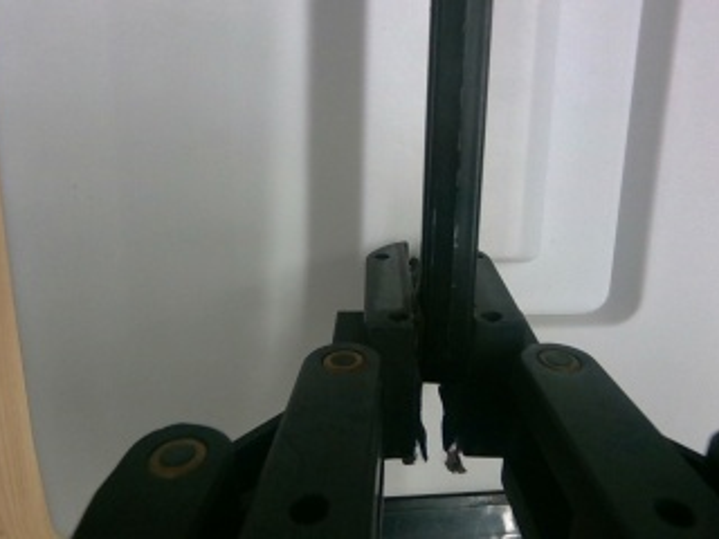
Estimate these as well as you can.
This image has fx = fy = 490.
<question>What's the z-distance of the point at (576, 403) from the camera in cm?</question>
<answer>6.4 cm</answer>
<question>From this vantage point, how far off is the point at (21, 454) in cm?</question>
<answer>33.1 cm</answer>
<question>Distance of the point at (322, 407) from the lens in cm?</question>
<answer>6.5 cm</answer>
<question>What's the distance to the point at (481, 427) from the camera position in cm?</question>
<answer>8.2 cm</answer>
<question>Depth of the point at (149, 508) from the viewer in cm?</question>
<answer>5.2 cm</answer>
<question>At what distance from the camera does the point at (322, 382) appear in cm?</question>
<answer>7.0 cm</answer>
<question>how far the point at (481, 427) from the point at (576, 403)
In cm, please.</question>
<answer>2.2 cm</answer>
